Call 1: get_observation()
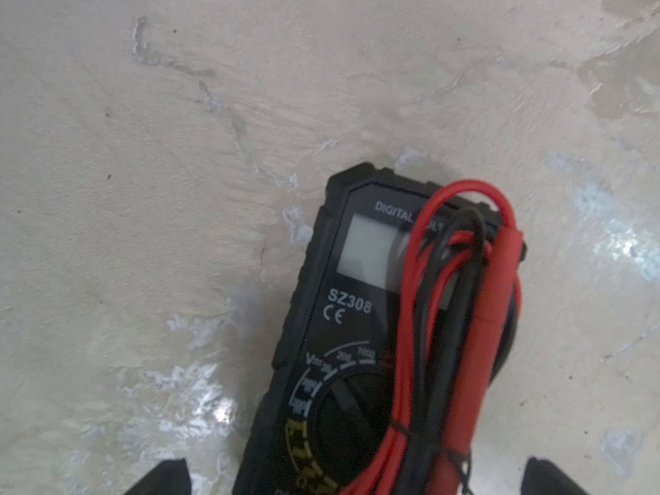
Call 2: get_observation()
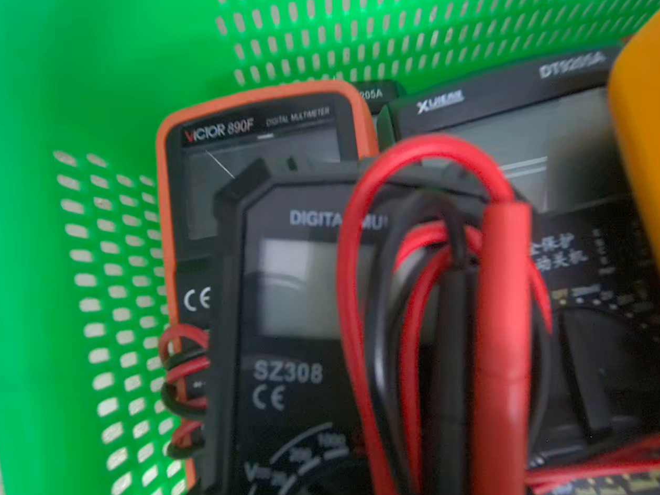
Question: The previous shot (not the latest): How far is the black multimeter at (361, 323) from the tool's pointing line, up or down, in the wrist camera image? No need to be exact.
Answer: 0.03 m up

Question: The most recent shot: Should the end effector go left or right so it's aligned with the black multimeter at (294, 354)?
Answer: Left

